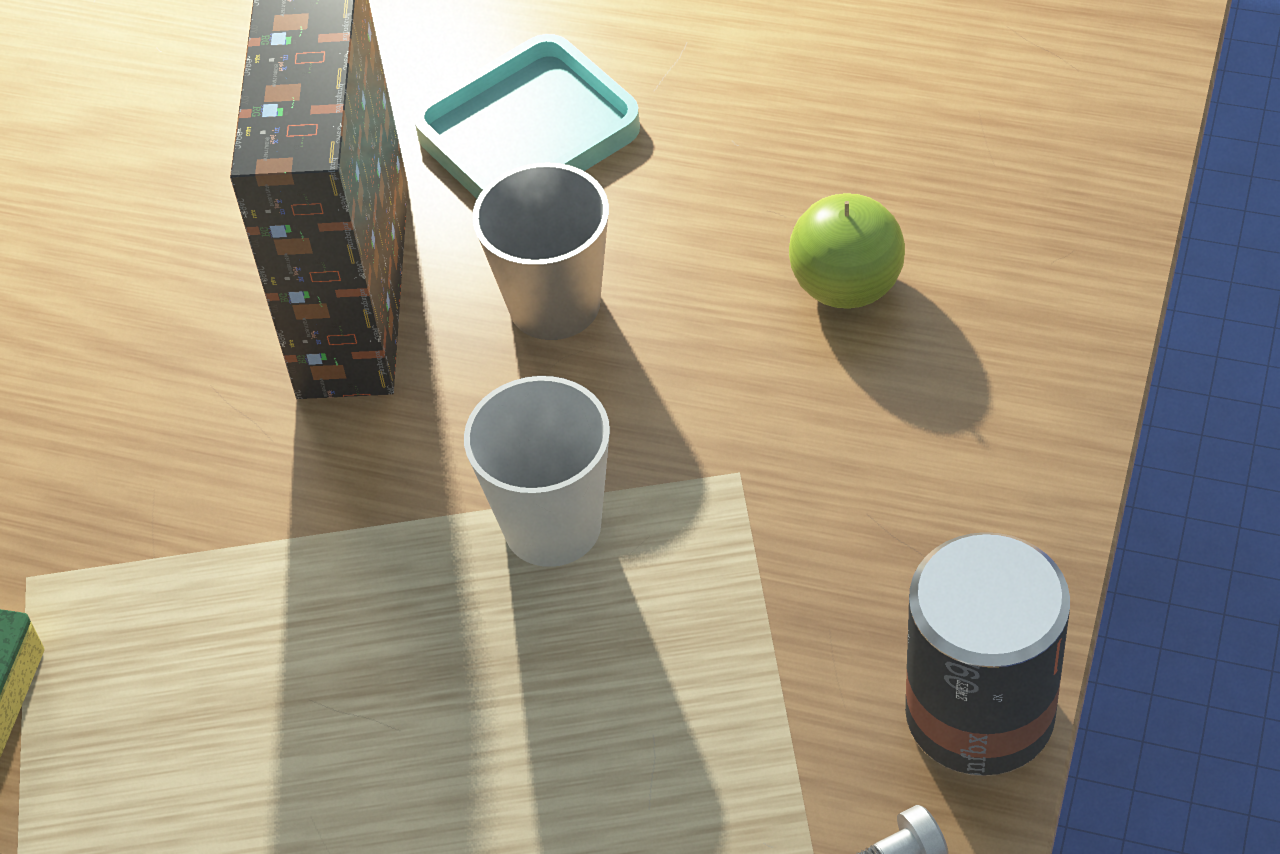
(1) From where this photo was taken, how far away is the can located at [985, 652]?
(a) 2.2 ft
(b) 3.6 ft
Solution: (b)
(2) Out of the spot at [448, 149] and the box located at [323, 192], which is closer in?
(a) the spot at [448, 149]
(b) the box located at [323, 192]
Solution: (b)
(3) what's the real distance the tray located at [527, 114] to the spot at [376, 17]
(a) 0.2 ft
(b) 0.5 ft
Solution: (b)
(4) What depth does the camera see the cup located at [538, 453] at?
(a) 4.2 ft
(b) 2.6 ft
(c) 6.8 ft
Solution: (a)
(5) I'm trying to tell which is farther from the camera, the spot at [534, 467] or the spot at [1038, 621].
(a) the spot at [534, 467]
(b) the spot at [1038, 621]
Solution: (a)
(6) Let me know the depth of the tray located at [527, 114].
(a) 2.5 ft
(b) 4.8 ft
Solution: (b)
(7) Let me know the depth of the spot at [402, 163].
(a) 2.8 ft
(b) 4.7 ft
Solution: (b)
